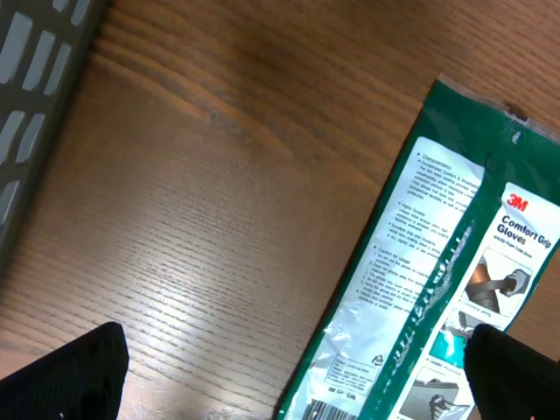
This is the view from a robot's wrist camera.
Question: What's the range from the camera to the surface at 119,83? Answer in centimetres.
Answer: ~23.5 centimetres.

Question: Measure how far the surface at 529,53 and the surface at 420,95 are from each other. Answer in centimetres.
Answer: ~8.3 centimetres.

Question: How far is the surface at 63,139 from the surface at 153,216? Answer in centimetres.
Answer: ~7.1 centimetres.

Question: From where this photo was taken, how far away is the surface at 477,370? Answer in centimetres.
Answer: ~8.2 centimetres.

Question: how far apart the surface at 119,83 and the surface at 477,370
Answer in centimetres.
Answer: ~23.8 centimetres.

Question: please estimate depth for the surface at 63,139
Answer in centimetres.
Answer: ~23.7 centimetres.

Question: How far into the scene is the surface at 420,95, counting from the camera? Answer in centimetres.
Answer: ~25.0 centimetres.

